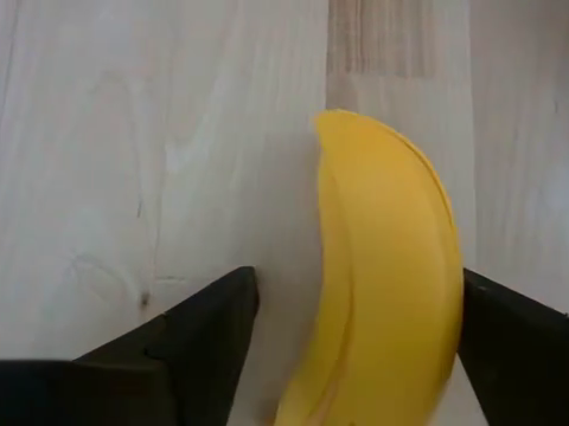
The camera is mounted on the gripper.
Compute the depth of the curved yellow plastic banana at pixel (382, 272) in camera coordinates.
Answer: Roughly 8.7cm from the viewpoint.
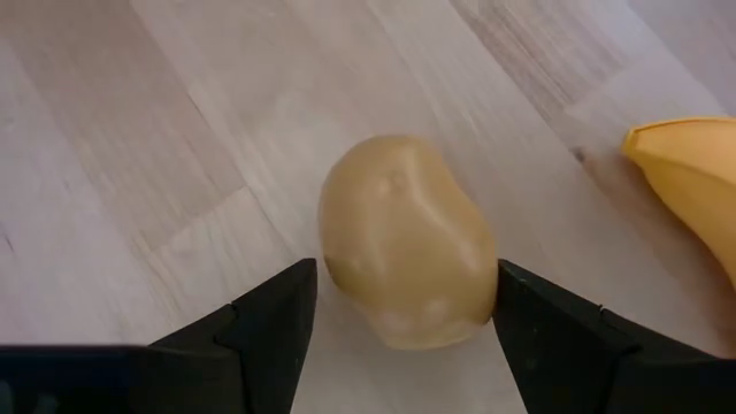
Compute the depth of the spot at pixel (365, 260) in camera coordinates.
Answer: Roughly 9.4cm from the viewpoint.
